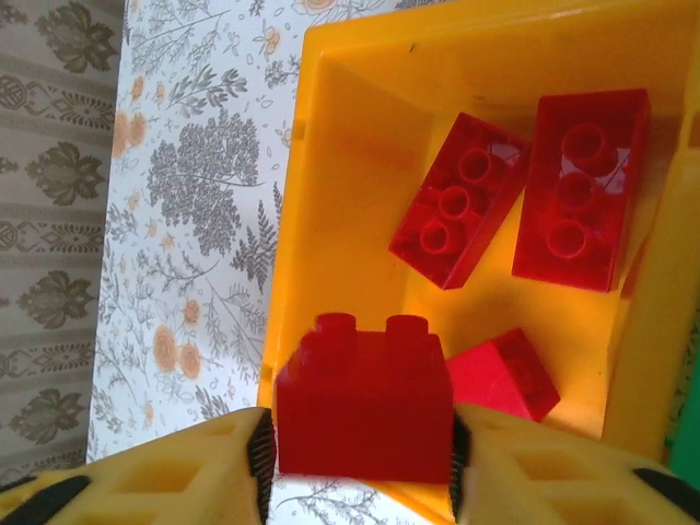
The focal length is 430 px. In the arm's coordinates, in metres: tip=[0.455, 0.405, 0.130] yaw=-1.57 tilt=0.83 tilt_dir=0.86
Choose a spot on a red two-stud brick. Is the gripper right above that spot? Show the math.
Red two-stud brick: at (363, 410)
Going straight down, the gripper lands at: (358, 424)
Offset right in the picture ≈ 0.009 m
Offset up in the picture ≈ 0.007 m
Picture right, in the arm's axes = (cos(yaw), sin(yaw)) = (cos(-1.57), sin(-1.57)) = (0.001, -1.000)
Picture up, in the arm's axes = (-sin(yaw), cos(yaw)) = (1.000, 0.001)
Move = offset right * picture right + offset up * picture up = 0.009 * (0.001, -1.000) + 0.007 * (1.000, 0.001) = (0.007, -0.009) m
Target = tip + move = (0.455, 0.405) + (0.007, -0.009) = (0.462, 0.396) m
Distance to move = sqrt(0.007^2 + (-0.009)^2) = 0.011 m
Lined up (within 0.02 m)? 0.011 < 0.02, so yes
